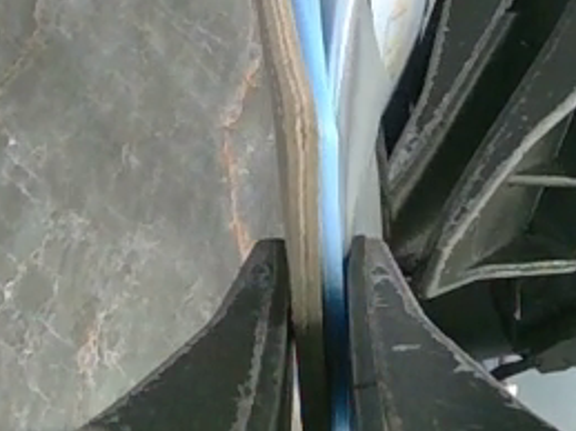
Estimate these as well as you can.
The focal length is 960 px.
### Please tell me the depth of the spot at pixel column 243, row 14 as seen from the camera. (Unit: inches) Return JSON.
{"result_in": 19.4}

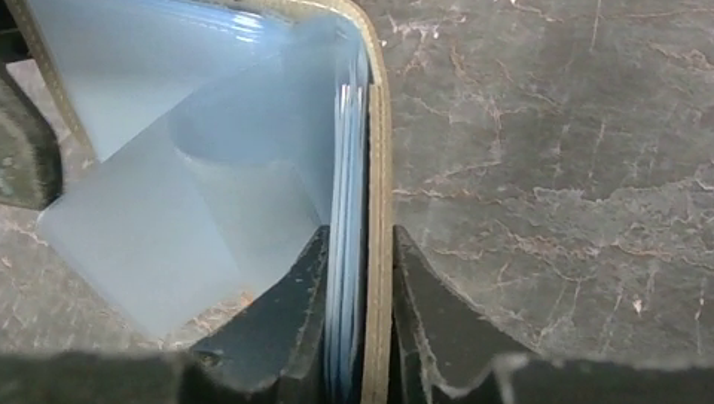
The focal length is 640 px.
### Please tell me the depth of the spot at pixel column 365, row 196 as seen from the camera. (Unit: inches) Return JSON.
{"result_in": 3.9}

